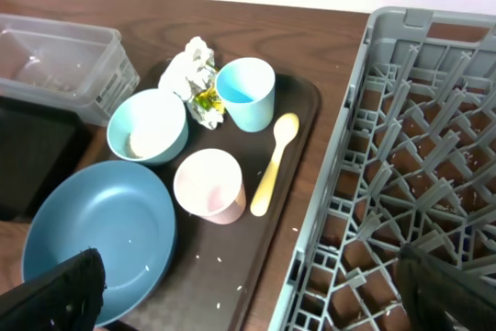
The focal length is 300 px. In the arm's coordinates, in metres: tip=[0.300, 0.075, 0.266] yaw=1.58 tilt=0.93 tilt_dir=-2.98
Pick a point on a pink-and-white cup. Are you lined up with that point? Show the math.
Pink-and-white cup: at (208, 191)
Going straight down, the gripper lands at: (285, 302)
Error right in the image ≈ -0.099 m
Error up in the image ≈ 0.138 m
Image right, in the arm's axes = (cos(yaw), sin(yaw)) = (cos(1.58), sin(1.58)) = (-0.009, 1.000)
Image up, in the arm's axes = (-sin(yaw), cos(yaw)) = (-1.000, -0.009)
Move = error right × image right + error up × image up = -0.099 × (-0.009, 1.000) + 0.138 × (-1.000, -0.009) = (-0.137, -0.100) m
Target = tip + move = (0.300, 0.075) + (-0.137, -0.100) = (0.163, -0.025) m
Distance to move = √((-0.137)² + (-0.100)²) = 0.170 m
Lined up (within 0.02 m)? 0.170 ≥ 0.02, so no
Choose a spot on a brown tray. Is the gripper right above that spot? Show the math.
Brown tray: at (203, 280)
Going straight down, the gripper lands at: (285, 302)
Error right in the image ≈ -0.106 m
Error up in the image ≈ 0.029 m
Image right, in the arm's axes = (cos(yaw), sin(yaw)) = (cos(1.58), sin(1.58)) = (-0.009, 1.000)
Image up, in the arm's axes = (-sin(yaw), cos(yaw)) = (-1.000, -0.009)
Move = error right × image right + error up × image up = -0.106 × (-0.009, 1.000) + 0.029 × (-1.000, -0.009) = (-0.028, -0.106) m
Target = tip + move = (0.300, 0.075) + (-0.028, -0.106) = (0.272, -0.031) m
Distance to move = √((-0.028)² + (-0.106)²) = 0.110 m
Lined up (within 0.02 m)? 0.110 ≥ 0.02, so no
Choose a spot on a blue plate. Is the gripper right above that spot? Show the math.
Blue plate: at (105, 212)
Going straight down, the gripper lands at: (285, 302)
Error right in the image ≈ -0.258 m
Error up in the image ≈ 0.122 m
Image right, in the arm's axes = (cos(yaw), sin(yaw)) = (cos(1.58), sin(1.58)) = (-0.009, 1.000)
Image up, in the arm's axes = (-sin(yaw), cos(yaw)) = (-1.000, -0.009)
Move = error right × image right + error up × image up = -0.258 × (-0.009, 1.000) + 0.122 × (-1.000, -0.009) = (-0.120, -0.259) m
Target = tip + move = (0.300, 0.075) + (-0.120, -0.259) = (0.180, -0.184) m
Distance to move = √((-0.120)² + (-0.259)²) = 0.285 m
Lined up (within 0.02 m)? 0.285 ≥ 0.02, so no
